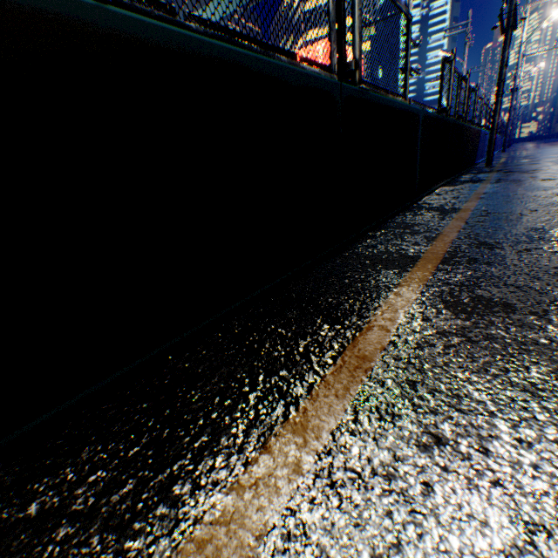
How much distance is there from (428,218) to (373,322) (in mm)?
2540

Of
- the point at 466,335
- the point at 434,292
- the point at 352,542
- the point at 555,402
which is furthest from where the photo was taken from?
the point at 434,292

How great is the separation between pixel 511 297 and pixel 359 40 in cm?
259

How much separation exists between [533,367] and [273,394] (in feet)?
2.99

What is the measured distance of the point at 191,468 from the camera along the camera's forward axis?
771mm

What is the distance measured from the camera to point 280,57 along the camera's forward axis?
207 centimetres

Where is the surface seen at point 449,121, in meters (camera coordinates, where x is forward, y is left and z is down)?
(6.23, -3.80, -3.51)

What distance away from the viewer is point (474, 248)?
217cm

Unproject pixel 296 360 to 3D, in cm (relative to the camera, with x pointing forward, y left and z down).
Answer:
(115, -7, 34)

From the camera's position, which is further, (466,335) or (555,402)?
(466,335)

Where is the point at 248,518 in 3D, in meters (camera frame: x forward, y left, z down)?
(0.64, 0.07, 0.55)

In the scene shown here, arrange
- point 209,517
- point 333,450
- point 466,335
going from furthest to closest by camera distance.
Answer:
point 466,335 > point 333,450 > point 209,517

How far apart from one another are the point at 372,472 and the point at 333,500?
12 cm

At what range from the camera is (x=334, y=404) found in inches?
36.3

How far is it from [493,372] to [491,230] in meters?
2.13

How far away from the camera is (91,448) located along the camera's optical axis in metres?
0.87

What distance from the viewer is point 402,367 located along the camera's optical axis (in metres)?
1.04

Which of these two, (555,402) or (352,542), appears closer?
(352,542)

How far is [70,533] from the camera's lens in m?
0.66

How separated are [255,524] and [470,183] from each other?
7.24 m

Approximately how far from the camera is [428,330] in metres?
1.24

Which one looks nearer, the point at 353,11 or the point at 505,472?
the point at 505,472

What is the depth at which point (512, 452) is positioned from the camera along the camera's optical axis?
715 millimetres
